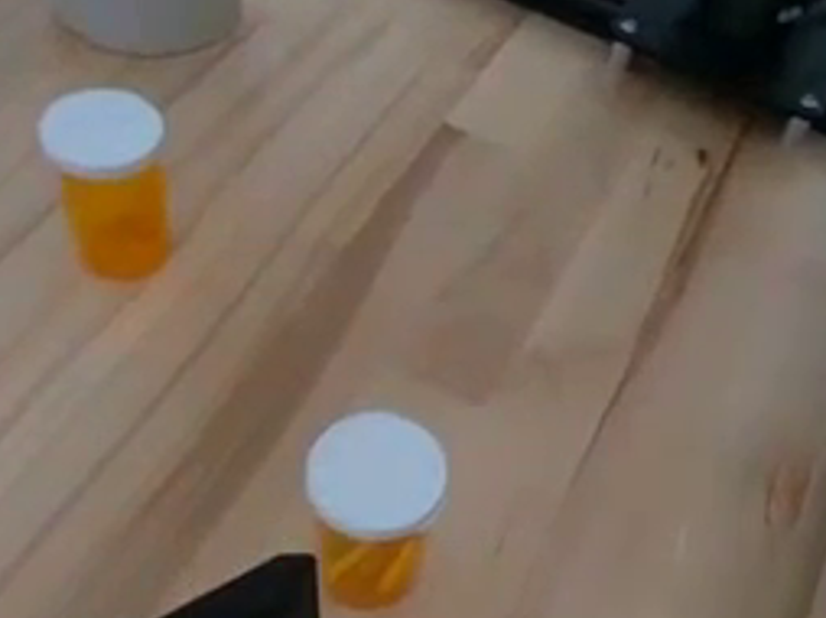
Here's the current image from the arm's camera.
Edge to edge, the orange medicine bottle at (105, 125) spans 3.7 centimeters.
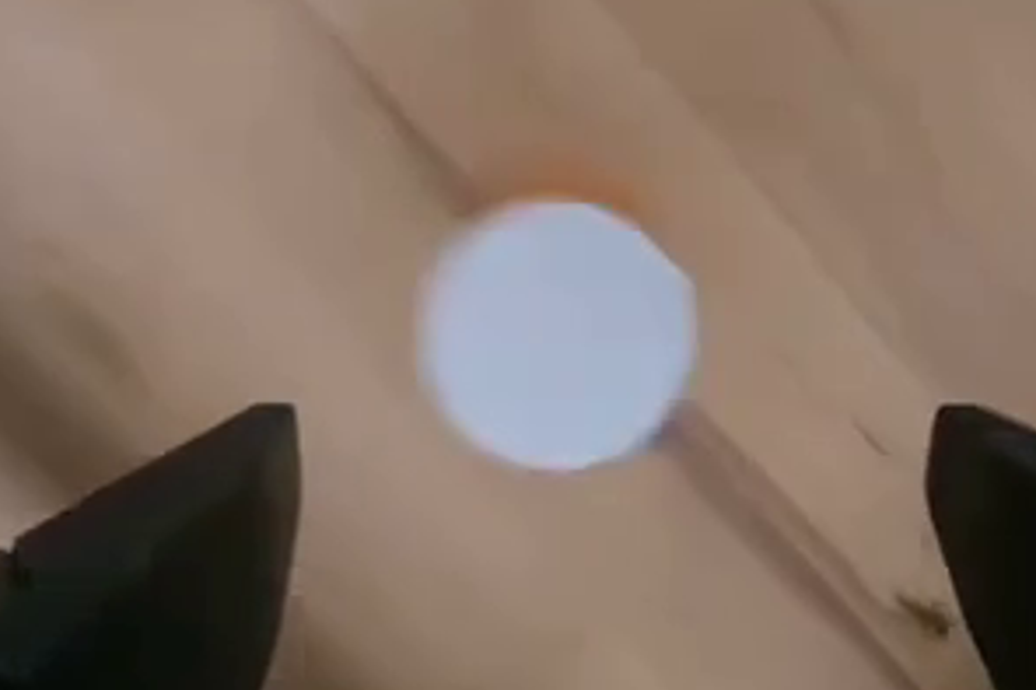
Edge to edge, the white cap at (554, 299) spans 4.5 centimeters.
